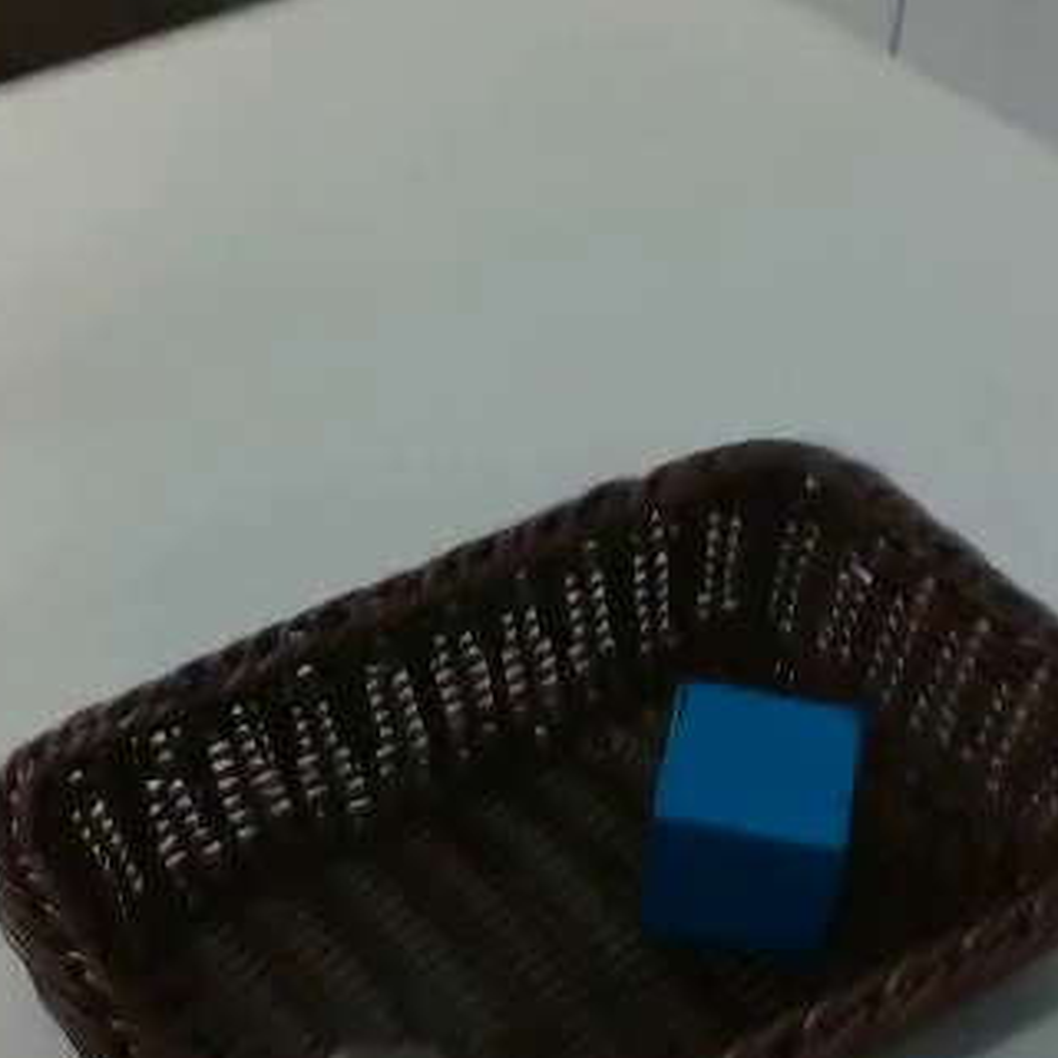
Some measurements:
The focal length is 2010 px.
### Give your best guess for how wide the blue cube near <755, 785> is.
4.9 centimeters

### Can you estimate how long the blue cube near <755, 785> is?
7.0 centimeters

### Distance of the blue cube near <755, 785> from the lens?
52.8 centimeters

